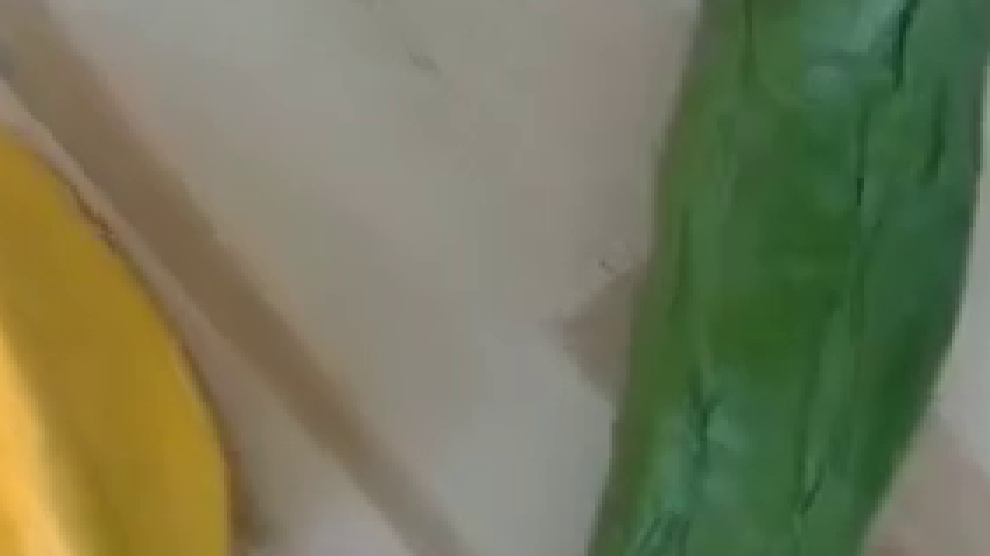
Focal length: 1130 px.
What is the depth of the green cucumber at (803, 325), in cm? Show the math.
Actual size ≈ 3.7 cm
Endpoints: (642, 295), (947, 353)
Size in the image = √((947 − 642)² + (353 − 295)²) = 310 px
Distance = focal length × actual size ÷ size in the image = 1130 × 3.7 ÷ 310 = 13.5 cm
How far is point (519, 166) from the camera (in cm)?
16.6
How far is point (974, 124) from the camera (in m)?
0.124
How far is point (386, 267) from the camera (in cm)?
17.6
